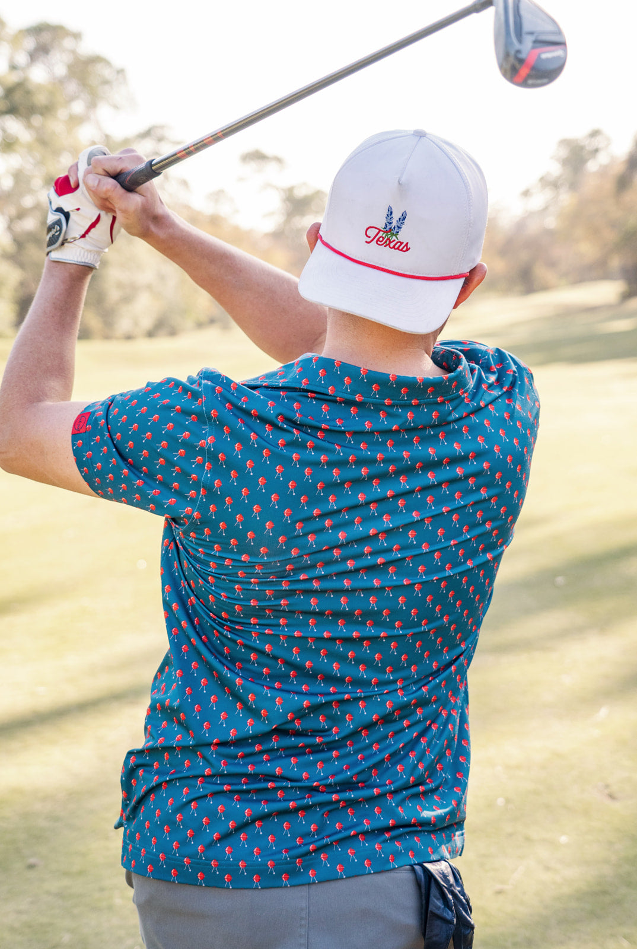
Input: Measure the width of the white golf glove from the image. Roughly is fine.
Output: 0.1 meters
Input: Does the white baseball cap at pixel (400, 232) measure wider than 0.1 meters across?
(a) Yes (b) No
Output: a
Input: Given the polo shirt sleeve at pixel (146, 447) and the white golf glove, return the one closer to the camera.
(a) the white golf glove (b) the polo shirt sleeve
Output: b
